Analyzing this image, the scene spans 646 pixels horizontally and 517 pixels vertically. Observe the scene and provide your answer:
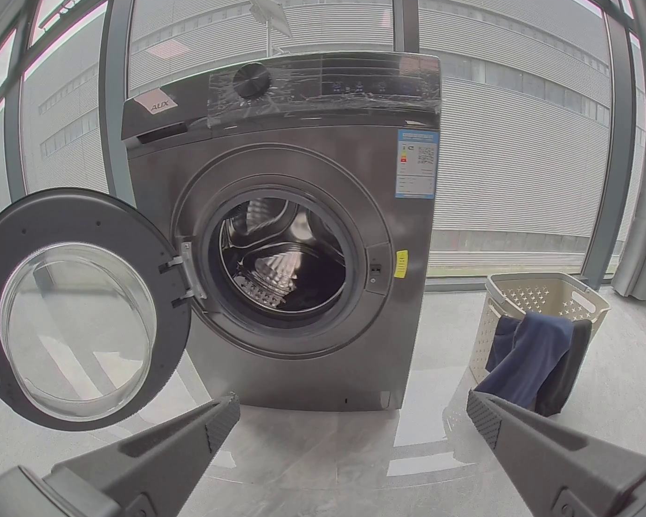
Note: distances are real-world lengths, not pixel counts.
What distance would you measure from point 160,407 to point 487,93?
6.251 feet

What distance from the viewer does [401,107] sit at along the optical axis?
0.324 metres

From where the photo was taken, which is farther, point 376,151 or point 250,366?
point 250,366

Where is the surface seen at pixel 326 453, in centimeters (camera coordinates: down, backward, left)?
(50.7, -51.4, 0.1)

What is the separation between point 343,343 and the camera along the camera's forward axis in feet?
1.705

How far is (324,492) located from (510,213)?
150.2 centimetres

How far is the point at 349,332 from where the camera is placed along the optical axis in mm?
507

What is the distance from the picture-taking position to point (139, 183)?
423 mm

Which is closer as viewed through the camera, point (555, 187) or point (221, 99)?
point (221, 99)

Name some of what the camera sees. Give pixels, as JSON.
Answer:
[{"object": "drum", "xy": [285, 255]}]

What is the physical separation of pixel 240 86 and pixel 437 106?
306 millimetres

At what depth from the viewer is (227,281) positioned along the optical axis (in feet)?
1.826

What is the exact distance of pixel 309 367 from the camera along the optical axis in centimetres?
55.5

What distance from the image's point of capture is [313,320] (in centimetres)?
51.5

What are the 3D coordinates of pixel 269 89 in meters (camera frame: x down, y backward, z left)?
(-0.263, -0.333, 0.088)

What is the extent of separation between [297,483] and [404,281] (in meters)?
0.549

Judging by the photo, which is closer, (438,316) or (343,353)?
(343,353)

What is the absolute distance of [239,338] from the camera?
552 mm
